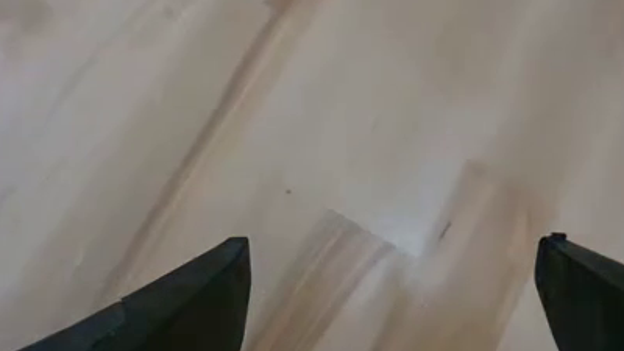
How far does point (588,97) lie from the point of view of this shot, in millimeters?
About 214 mm
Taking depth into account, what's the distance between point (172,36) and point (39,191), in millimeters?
About 82 mm
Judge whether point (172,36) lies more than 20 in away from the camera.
No
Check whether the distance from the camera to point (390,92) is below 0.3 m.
Yes
